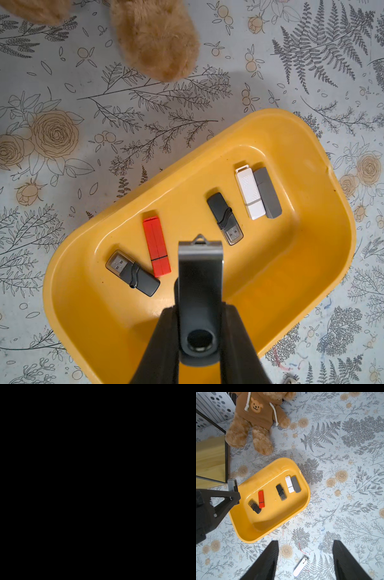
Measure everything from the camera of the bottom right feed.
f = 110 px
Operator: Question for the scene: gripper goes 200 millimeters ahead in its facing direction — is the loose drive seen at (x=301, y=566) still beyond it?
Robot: No
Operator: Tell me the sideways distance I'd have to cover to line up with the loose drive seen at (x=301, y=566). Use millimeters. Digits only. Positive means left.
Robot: +16
